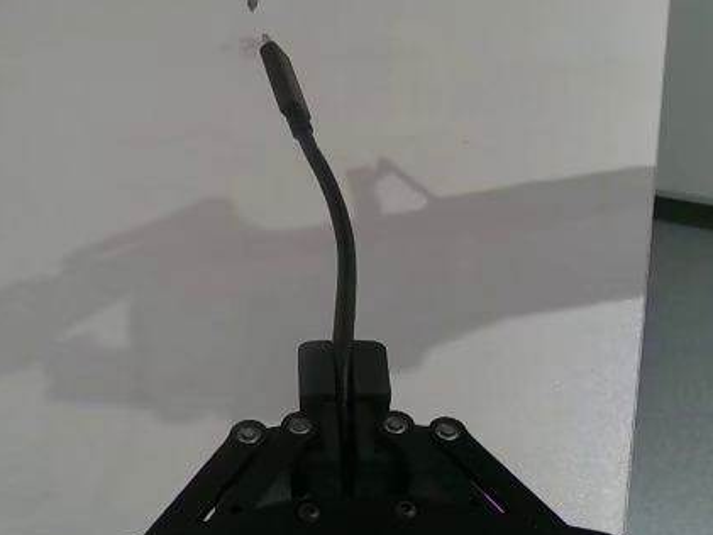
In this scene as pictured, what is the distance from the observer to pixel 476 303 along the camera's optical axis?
0.257m

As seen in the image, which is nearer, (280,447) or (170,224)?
(280,447)

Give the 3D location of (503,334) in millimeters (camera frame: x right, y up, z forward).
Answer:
(54, -25, 248)

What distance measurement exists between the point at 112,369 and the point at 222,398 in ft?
0.157

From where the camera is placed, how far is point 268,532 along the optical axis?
0.362ft

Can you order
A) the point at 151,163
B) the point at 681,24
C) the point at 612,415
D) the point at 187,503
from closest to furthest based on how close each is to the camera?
the point at 187,503 < the point at 612,415 < the point at 151,163 < the point at 681,24

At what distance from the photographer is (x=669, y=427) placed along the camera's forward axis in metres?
1.082

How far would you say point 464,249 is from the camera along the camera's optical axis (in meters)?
0.272

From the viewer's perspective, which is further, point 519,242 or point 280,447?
point 519,242

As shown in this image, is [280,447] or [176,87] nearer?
[280,447]

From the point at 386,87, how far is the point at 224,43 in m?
0.100

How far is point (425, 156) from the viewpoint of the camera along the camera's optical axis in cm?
30.4

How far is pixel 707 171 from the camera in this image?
1196 mm

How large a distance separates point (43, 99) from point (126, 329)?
0.166 metres

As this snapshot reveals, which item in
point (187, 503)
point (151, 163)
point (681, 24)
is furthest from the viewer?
point (681, 24)

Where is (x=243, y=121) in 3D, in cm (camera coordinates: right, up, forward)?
(-5.6, 7.2, 33.0)

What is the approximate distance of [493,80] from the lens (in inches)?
13.05

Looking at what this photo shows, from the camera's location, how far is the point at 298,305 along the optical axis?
264 millimetres

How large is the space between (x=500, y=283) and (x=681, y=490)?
3.104 feet

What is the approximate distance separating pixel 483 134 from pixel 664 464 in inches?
36.59

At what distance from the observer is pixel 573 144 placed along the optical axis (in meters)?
0.302

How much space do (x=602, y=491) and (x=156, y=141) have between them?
24.9cm

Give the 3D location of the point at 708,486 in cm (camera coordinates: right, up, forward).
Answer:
(54.2, -33.8, 102.9)
